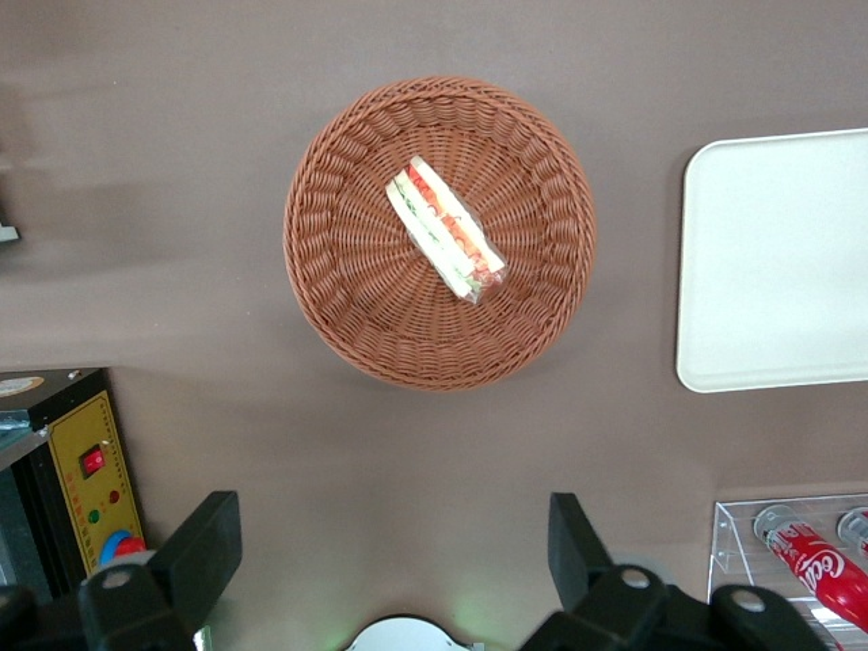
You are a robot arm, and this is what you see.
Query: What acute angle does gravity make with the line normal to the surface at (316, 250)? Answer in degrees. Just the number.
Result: 59
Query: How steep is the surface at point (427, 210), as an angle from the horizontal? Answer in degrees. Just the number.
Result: 34
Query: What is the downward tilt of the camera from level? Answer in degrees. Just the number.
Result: 75
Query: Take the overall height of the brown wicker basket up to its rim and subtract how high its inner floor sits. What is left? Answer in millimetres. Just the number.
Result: 43
